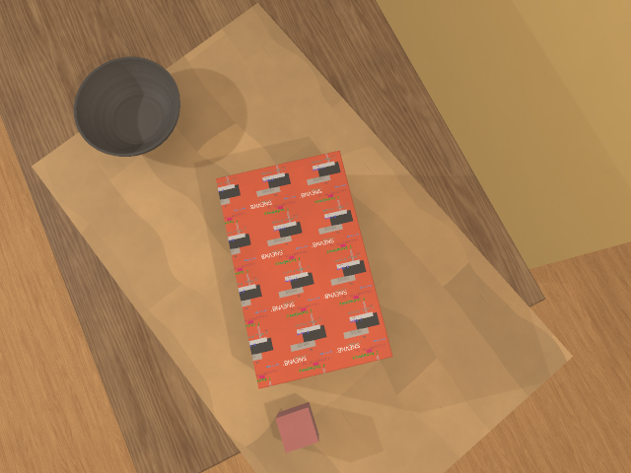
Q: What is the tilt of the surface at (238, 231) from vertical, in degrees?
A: 90°
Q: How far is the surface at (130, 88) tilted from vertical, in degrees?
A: 50°
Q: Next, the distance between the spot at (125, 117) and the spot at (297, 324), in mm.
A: 356 mm
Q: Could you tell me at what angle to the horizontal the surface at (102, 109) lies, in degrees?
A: 45°
